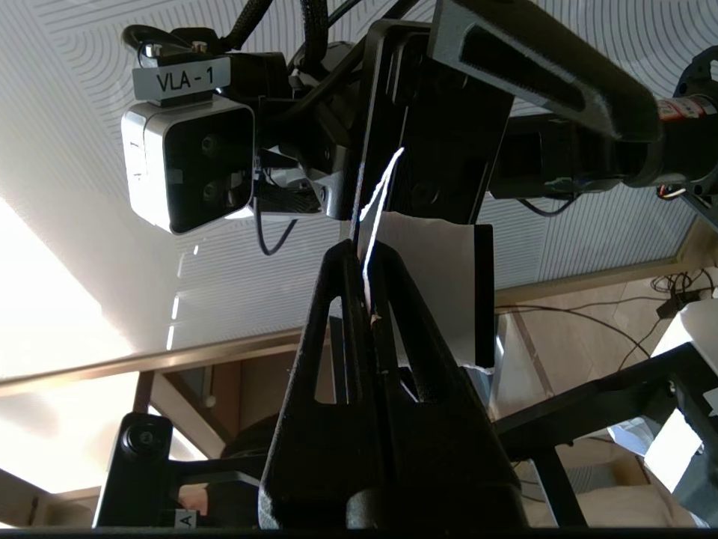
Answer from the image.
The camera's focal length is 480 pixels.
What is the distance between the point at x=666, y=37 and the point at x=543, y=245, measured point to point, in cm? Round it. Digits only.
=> 41
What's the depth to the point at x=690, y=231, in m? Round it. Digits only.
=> 1.09
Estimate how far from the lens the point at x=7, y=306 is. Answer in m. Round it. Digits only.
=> 0.98
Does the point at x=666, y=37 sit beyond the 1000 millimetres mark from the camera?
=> No.
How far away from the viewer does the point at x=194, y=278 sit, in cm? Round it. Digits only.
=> 100
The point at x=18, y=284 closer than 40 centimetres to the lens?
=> No.
